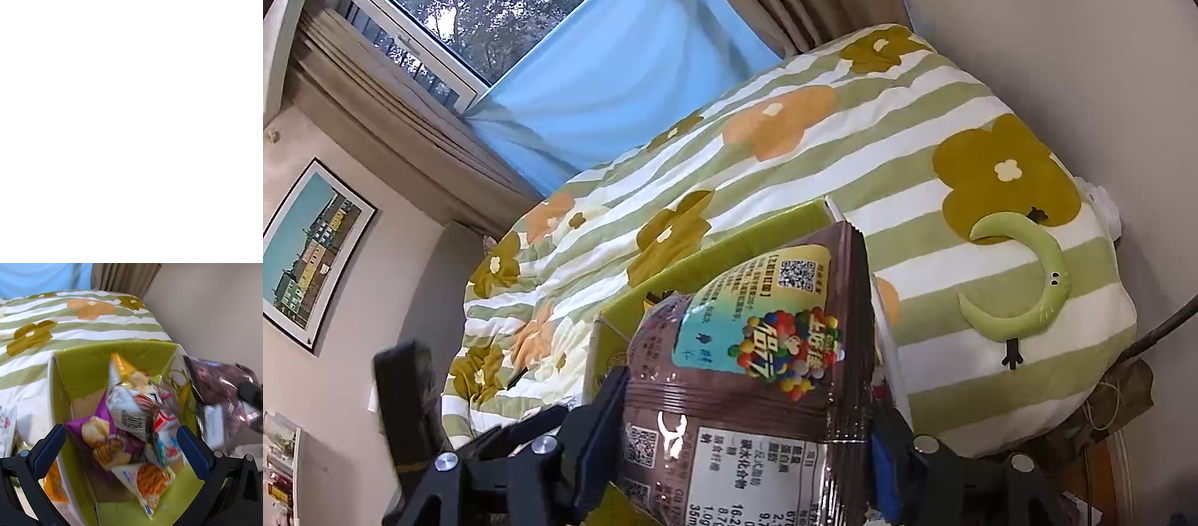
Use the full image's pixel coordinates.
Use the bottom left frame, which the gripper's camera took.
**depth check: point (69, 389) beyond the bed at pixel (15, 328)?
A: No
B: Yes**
A

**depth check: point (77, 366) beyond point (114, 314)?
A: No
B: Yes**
A

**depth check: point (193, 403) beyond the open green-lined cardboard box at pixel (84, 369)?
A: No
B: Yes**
B

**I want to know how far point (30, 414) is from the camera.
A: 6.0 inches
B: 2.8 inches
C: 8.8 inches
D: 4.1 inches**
C

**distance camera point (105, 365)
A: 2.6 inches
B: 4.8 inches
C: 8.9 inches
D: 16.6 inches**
C

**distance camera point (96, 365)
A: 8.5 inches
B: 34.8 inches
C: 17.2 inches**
A

